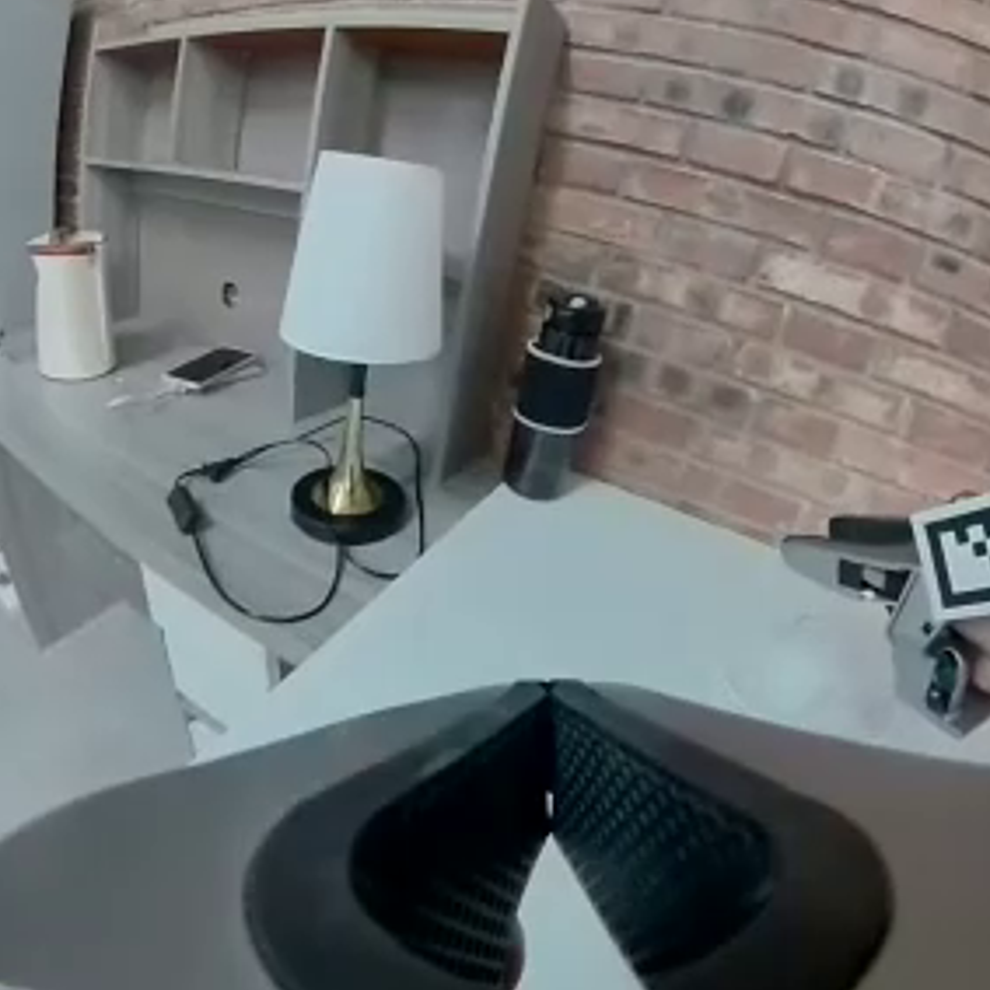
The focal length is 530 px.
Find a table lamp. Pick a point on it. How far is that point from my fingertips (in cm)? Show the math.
Where the fingertips would meet: pixel (578, 673), depth ≈ 11.0 cm
Table lamp: pixel (365, 264), depth ≈ 42.5 cm
Ahead = object depth - fingertip depth = 42.5 - 11.0 = 31.5 cm
Right of the fingertips ≈ -15.7 cm
Down from the fingertips ≈ -19.5 cm
Distance = √(ahead² + right² + down²) = √(31.5² + (-15.7)² + (-19.5)²) = 40.2 cm
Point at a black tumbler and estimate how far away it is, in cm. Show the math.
Position in the image: (568, 351)
Edges: (529, 498), (580, 294)
Apparent size = √((580 - 529)² + (498 - 294)²) = 210 px
Actual size ≈ 25.7 cm
Distance from the camera = focal length · actual size / apparent size = 530 · 25.7 / 210 = 64.9 cm
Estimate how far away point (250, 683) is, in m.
0.481
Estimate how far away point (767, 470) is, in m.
0.663
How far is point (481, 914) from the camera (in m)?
0.078
